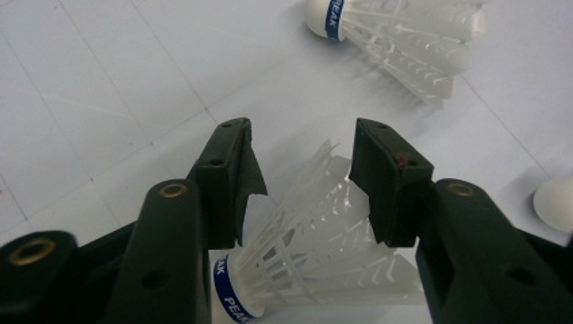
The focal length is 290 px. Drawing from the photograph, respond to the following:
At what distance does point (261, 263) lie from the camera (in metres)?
0.10

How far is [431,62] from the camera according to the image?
11.4 centimetres

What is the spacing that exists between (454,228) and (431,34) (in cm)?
8.1

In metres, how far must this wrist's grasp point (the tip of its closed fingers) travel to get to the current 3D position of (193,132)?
0.06

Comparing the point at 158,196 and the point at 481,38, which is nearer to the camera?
the point at 158,196

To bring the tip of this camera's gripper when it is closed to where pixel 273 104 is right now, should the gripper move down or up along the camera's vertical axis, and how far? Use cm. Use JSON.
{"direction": "up", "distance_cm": 2.4}

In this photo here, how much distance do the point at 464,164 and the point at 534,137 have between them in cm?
4.4

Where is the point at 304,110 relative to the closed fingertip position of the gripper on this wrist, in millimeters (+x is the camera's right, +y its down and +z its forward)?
(4, -22, 39)

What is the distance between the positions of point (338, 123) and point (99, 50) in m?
0.12

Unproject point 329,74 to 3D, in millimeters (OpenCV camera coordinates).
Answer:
(22, -45, 152)

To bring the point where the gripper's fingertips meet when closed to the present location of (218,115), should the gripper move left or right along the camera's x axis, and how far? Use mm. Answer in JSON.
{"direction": "left", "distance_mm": 38}

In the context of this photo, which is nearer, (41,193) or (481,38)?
(41,193)

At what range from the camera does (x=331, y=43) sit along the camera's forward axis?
0.511 ft

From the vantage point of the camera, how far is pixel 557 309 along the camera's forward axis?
1.80 inches

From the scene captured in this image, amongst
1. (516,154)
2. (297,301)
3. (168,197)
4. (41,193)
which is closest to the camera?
(168,197)

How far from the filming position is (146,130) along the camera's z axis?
5.45 inches

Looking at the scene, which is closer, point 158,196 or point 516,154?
point 158,196

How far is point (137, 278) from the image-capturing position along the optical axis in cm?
5.2

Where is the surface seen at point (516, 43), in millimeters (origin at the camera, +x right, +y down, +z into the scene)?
(130, -67, 164)

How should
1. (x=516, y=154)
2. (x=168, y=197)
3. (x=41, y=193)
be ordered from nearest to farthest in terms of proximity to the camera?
(x=168, y=197)
(x=41, y=193)
(x=516, y=154)

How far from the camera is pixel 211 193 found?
0.263ft

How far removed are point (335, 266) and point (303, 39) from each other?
0.383ft

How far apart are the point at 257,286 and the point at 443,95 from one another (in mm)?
103

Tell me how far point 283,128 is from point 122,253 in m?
0.09

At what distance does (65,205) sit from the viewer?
0.422ft

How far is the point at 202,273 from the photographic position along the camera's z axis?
5.8 cm

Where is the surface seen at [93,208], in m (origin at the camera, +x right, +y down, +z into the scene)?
(-0.085, 0.020, 0.129)
